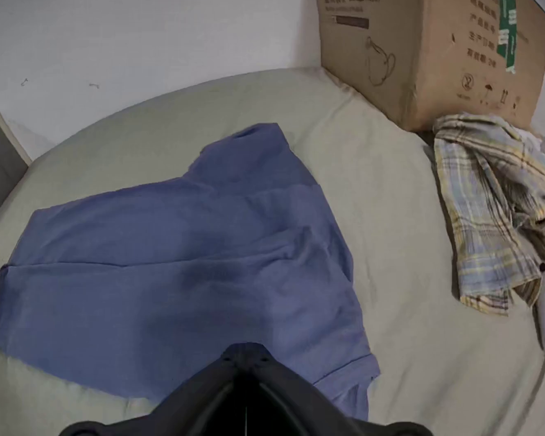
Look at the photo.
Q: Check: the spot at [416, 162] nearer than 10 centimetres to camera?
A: no
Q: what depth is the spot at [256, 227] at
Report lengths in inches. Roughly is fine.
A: 11
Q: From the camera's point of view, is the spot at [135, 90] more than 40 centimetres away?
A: yes
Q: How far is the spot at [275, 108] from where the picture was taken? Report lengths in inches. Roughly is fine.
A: 20
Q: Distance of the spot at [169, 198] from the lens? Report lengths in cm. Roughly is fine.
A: 31
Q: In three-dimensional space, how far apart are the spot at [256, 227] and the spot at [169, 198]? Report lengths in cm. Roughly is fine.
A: 14
